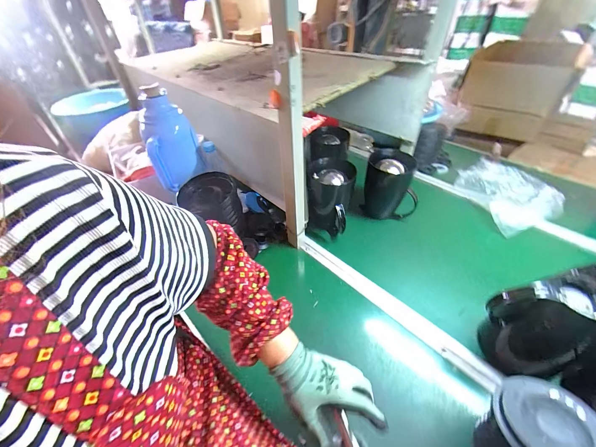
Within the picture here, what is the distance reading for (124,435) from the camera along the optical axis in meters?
0.19

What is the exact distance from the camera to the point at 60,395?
0.16 meters

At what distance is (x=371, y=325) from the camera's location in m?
0.56

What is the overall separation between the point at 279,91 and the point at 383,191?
436mm

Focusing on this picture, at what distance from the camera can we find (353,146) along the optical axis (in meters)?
1.16

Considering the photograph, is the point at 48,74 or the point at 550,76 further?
the point at 48,74

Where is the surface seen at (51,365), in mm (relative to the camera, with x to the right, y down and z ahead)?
(-153, 88, 161)

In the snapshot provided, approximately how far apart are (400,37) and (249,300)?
1.65m

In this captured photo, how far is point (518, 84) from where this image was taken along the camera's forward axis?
1.30 meters

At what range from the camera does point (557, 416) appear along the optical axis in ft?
1.13

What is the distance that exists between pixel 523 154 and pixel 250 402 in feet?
5.39

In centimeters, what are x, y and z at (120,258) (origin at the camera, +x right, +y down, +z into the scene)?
(-13.6, 2.7, 20.0)

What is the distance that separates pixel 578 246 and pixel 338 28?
1.38m

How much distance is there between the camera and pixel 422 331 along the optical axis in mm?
548

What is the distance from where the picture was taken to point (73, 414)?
16.7cm

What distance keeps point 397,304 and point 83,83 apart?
2.62 meters

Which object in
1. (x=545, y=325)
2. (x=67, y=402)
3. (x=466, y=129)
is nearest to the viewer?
(x=67, y=402)

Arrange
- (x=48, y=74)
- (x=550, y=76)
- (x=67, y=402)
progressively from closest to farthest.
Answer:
(x=67, y=402)
(x=550, y=76)
(x=48, y=74)

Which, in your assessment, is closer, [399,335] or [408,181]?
[399,335]

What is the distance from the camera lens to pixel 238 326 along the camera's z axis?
14.55 inches

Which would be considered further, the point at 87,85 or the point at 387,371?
the point at 87,85

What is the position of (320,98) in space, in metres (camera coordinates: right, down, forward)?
(0.059, -0.320, 0.666)

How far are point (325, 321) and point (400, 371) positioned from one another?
169 millimetres
